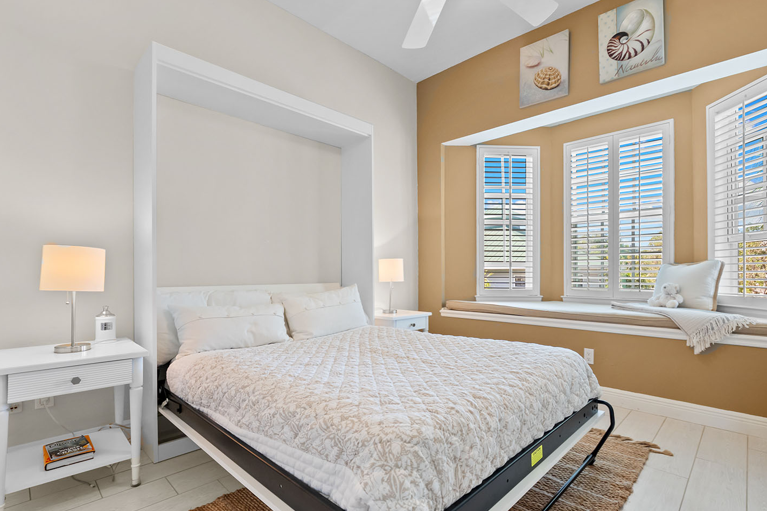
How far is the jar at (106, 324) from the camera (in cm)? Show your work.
Opposite edges: (104, 305), (104, 341)
Physical size ~ 19.8 cm
Size in pixels = 341 - 305 = 36 px
Focal length ~ 350 px
Distance from the camera = focal length * physical size / size in pixels = 350 * 19.8 / 36 = 192.5 cm
